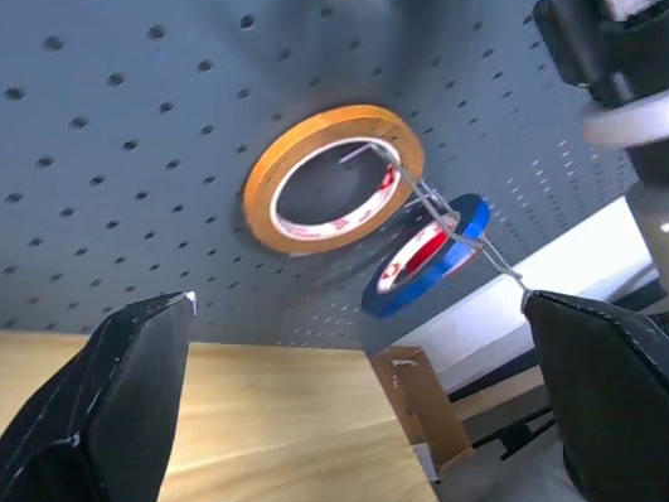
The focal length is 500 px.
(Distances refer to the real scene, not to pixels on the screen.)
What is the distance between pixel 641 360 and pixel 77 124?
20.7 cm

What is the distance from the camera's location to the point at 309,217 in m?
0.332

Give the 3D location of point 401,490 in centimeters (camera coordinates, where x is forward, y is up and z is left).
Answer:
(49.1, -24.0, -6.7)

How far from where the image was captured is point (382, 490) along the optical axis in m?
0.466

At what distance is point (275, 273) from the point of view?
36.4 centimetres

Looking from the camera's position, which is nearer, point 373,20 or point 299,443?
point 373,20

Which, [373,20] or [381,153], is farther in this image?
[381,153]

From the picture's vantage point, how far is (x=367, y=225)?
0.358 meters

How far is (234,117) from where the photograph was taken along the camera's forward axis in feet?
0.766

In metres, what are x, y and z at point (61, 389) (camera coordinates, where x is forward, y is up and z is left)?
(0.065, -0.019, 0.037)

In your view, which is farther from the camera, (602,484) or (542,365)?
(542,365)

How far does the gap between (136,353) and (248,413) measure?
34.2cm

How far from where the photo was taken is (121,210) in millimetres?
247

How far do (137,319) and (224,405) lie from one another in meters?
0.321

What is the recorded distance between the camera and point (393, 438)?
0.543m

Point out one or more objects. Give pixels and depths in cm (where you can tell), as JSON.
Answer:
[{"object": "yellow roll", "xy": [334, 178], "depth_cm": 31.3}, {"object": "blue tape ring", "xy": [427, 254]}]

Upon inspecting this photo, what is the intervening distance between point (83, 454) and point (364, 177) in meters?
0.282

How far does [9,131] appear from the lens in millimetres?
187
